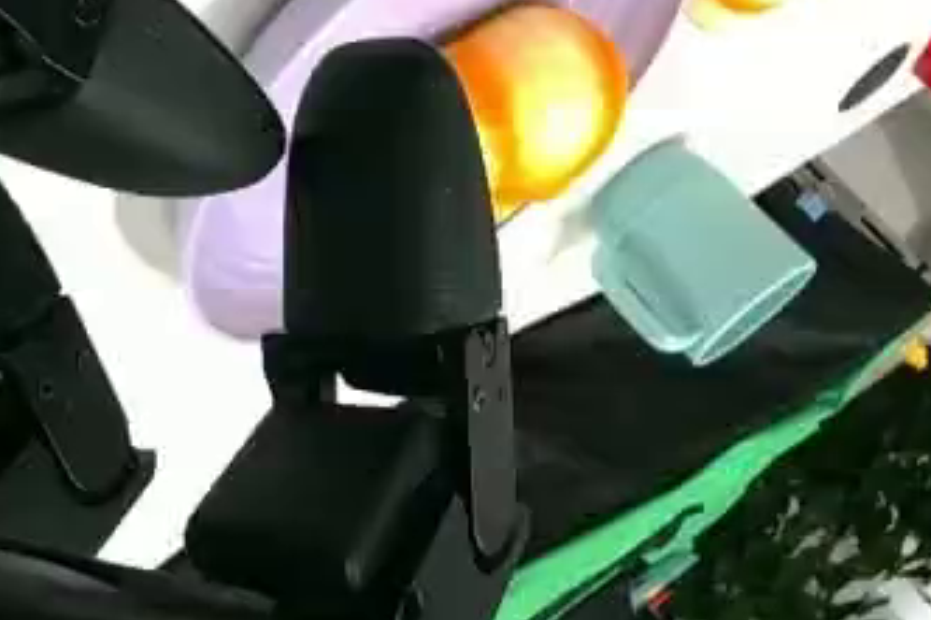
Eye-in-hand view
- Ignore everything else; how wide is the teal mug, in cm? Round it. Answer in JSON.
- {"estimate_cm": 11}
